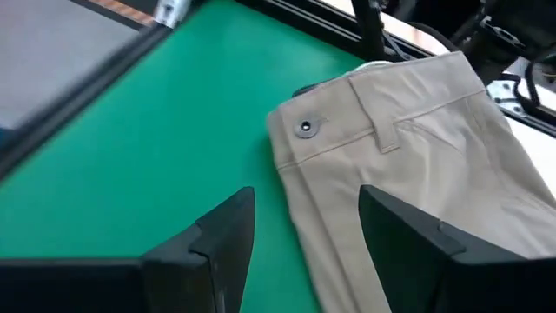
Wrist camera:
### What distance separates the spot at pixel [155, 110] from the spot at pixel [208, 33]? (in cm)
14.0 cm

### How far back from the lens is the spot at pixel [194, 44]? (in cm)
30.7 cm

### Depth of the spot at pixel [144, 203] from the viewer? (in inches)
7.5 in

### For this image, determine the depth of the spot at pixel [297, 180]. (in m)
0.211 m

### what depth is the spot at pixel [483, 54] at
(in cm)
35.7 cm

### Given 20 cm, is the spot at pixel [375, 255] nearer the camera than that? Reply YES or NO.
YES

